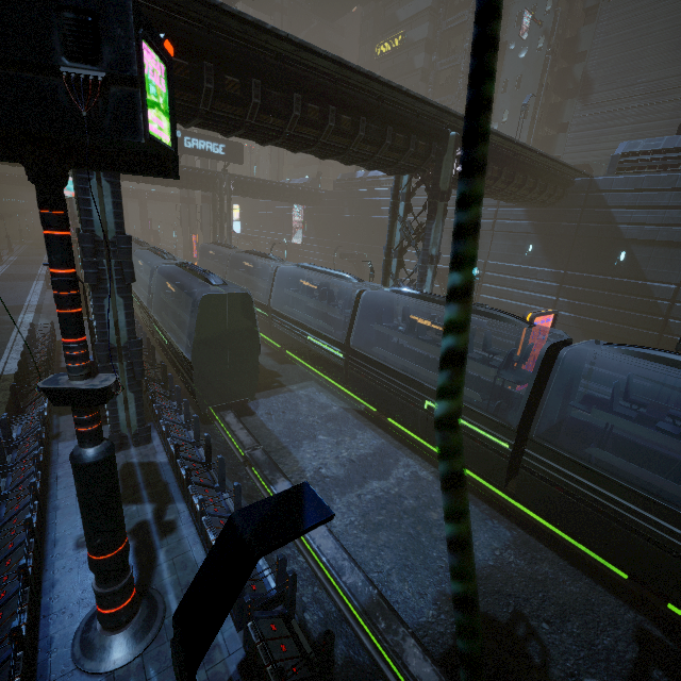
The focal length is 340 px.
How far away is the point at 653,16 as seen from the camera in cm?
2666

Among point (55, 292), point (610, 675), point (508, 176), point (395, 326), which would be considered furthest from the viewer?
point (508, 176)

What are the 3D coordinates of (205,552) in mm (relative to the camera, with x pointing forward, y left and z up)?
(7859, 3107, -4900)

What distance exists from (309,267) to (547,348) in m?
13.6

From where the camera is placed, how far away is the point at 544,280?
25062 millimetres

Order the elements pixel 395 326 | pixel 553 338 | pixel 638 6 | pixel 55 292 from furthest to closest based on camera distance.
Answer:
pixel 638 6
pixel 553 338
pixel 395 326
pixel 55 292

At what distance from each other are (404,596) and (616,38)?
1701 inches

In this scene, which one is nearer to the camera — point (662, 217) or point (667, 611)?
point (667, 611)

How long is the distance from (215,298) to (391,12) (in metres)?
54.0

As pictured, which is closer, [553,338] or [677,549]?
[677,549]

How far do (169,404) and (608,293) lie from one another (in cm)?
2616

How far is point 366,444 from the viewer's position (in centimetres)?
1431

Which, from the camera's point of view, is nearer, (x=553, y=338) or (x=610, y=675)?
(x=610, y=675)

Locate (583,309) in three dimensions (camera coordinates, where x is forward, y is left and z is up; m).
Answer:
(23.25, -16.60, 2.14)

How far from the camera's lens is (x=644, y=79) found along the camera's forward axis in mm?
27500

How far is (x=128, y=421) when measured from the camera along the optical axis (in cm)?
1252

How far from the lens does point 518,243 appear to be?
2631 cm

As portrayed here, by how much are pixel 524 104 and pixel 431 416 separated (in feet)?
94.2

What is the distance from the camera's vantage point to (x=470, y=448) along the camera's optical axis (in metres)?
11.5

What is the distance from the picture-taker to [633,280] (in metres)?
21.0

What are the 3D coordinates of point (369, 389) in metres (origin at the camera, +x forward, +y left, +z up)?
(15.36, -1.32, -2.23)

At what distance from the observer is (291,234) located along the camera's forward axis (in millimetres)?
53625

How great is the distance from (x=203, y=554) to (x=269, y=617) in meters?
2.46
